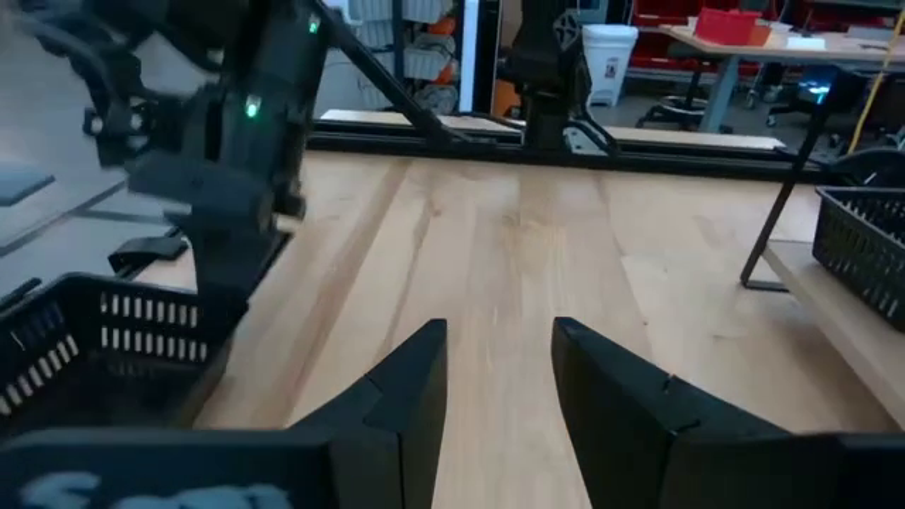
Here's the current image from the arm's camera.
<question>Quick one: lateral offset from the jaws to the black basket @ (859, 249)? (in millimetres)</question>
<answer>254 millimetres right</answer>
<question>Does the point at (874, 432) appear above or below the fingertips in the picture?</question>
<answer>below</answer>
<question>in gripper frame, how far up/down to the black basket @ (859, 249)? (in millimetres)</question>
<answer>44 millimetres down</answer>
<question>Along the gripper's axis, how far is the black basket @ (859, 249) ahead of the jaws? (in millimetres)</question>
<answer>184 millimetres</answer>
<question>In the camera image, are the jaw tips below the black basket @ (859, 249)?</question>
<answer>yes</answer>
